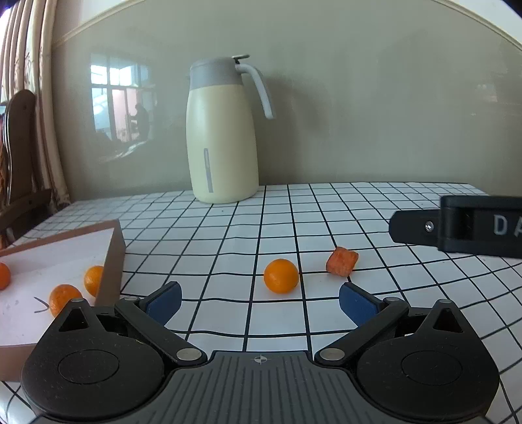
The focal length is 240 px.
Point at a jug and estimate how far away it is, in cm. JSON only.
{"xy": [222, 152], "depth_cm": 40.3}
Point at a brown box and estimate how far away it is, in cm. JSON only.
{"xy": [57, 259], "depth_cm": 25.7}
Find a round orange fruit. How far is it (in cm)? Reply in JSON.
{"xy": [281, 274], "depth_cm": 20.6}
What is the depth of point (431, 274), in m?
0.211
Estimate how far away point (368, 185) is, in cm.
49.5
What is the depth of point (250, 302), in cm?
20.9
